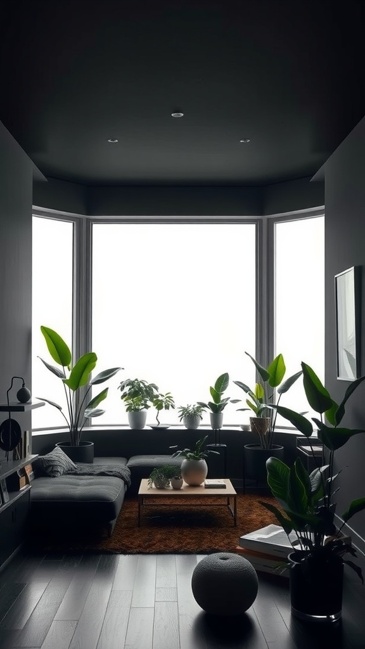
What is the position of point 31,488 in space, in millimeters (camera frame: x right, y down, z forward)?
(-1217, 1319, 5129)

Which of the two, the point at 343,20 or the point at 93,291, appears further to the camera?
the point at 93,291

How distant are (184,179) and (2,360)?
317 centimetres

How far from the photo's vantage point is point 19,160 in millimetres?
5328

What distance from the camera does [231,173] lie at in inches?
263

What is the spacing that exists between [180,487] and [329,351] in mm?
1750

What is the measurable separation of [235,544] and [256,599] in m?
0.93

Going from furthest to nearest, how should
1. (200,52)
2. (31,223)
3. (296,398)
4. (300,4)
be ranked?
(296,398), (31,223), (200,52), (300,4)

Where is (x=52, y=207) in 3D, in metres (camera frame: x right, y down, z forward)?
(-1.39, -1.25, 6.80)

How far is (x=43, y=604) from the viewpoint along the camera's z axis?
354 centimetres

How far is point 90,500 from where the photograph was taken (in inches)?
187

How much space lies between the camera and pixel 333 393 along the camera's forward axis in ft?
17.8

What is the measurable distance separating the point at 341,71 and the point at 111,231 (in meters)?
3.83

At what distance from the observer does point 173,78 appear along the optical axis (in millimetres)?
4188

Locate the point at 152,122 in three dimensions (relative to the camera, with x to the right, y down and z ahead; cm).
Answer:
(-24, -161, 505)

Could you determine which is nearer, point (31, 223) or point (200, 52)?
point (200, 52)

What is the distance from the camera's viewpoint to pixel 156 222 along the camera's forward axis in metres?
7.32

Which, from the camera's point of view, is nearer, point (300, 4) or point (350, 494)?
point (300, 4)

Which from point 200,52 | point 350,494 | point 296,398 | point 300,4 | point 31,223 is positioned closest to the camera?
point 300,4

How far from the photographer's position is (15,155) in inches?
204

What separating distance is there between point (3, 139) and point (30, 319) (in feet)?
5.20

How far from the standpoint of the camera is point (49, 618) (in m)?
3.35

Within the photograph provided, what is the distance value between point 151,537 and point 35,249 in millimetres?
3315
